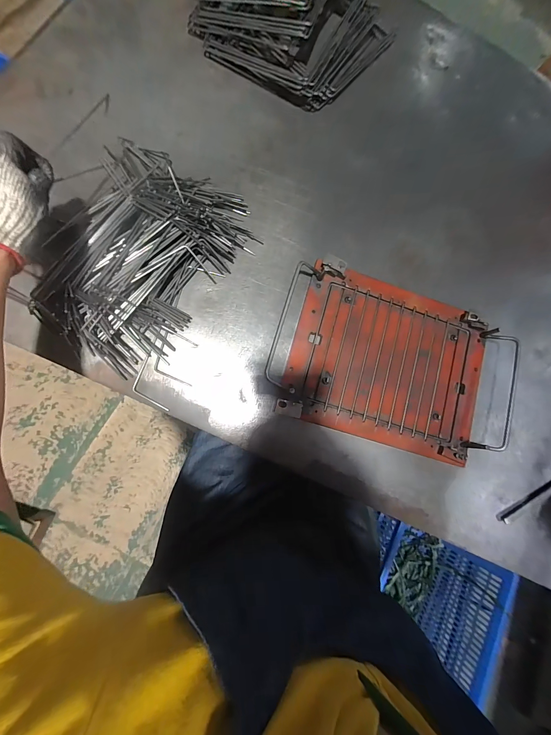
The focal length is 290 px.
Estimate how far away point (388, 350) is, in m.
0.423
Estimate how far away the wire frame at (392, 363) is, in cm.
43.6
